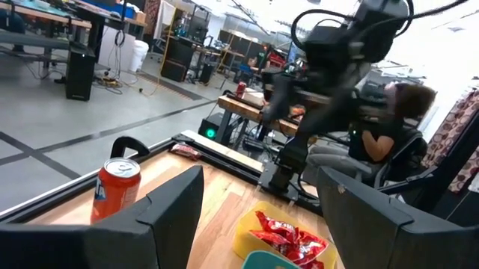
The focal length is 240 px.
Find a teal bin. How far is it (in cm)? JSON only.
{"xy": [258, 258], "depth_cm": 38.5}
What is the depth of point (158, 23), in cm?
521.3
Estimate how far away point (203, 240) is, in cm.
47.9
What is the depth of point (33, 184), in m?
1.569
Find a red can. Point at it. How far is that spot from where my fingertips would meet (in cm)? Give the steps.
Where the fingertips would meet: pixel (263, 178), depth ≈ 11.0 cm
Red can: pixel (118, 179), depth ≈ 37.6 cm
Forward = object depth - fingertip depth = 37.6 - 11.0 = 26.6 cm
Right of the fingertips ≈ -20.1 cm
Down from the fingertips ≈ 4.8 cm
Distance = sqrt(forward^2 + right^2 + down^2) = sqrt(26.6^2 + (-20.1)^2 + 4.8^2) = 33.7 cm
